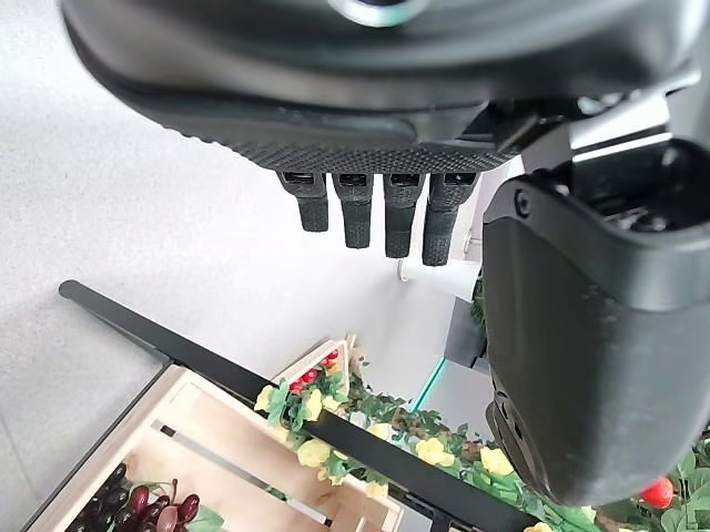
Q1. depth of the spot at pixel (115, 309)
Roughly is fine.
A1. about 0.53m

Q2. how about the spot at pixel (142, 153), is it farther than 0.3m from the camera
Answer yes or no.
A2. yes

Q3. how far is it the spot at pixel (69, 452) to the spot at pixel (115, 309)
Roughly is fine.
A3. about 0.33m

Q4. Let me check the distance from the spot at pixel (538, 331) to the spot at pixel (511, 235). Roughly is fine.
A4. about 0.02m

